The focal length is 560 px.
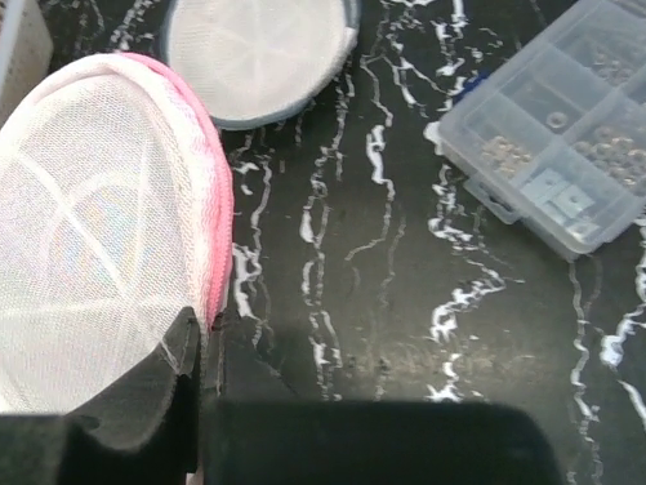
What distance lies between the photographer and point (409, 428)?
34mm

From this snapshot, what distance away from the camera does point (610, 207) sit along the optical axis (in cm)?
39.0

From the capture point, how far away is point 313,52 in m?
0.456

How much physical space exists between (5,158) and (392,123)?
0.351 metres

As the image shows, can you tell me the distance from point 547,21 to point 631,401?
0.300m

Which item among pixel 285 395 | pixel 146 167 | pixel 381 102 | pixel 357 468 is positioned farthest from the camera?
pixel 381 102

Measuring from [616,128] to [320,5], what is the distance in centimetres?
23.5

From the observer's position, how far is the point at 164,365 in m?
0.096

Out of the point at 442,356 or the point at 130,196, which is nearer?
the point at 130,196

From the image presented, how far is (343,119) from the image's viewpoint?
48.3cm

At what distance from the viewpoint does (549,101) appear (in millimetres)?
421

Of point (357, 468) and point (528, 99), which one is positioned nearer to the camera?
point (357, 468)

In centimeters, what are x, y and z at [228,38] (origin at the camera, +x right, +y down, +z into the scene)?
(-8.3, -17.8, 48.2)

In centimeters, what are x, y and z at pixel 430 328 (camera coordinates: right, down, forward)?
(7.5, 6.2, 41.9)

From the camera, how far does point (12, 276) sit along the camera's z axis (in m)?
0.174

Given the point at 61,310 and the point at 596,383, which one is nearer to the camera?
the point at 61,310

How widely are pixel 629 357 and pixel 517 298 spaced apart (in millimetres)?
76

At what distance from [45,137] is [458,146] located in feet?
1.037

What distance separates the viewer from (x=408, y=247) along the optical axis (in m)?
0.440

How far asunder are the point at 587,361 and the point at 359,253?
169 mm

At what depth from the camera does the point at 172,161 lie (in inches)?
5.71

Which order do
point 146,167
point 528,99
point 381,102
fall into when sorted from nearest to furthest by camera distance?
1. point 146,167
2. point 528,99
3. point 381,102

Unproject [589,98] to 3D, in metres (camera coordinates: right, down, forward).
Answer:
(0.181, -0.099, 0.418)
